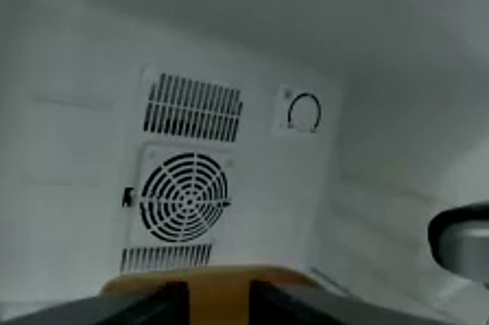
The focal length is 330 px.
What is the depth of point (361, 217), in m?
0.31
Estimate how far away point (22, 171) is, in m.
0.21
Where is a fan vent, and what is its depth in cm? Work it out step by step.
Position in the image: (193, 110)
Opposite edges: (189, 135), (198, 81)
Size in the image = sqrt((198 - 189)**2 + (135 - 81)**2) = 55 px
True size ~ 4.5 cm
Distance from the camera = focal length * true size / size in the image = 330 * 4.5 / 55 = 27.0 cm
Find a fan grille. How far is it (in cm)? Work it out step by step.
Position in the image: (188, 190)
Opposite edges: (149, 232), (217, 164)
Size in the image = sqrt((217 - 149)**2 + (232 - 164)**2) = 96 px
True size ~ 7.9 cm
Distance from the camera = focal length * true size / size in the image = 330 * 7.9 / 96 = 27.2 cm
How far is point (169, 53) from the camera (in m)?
0.25
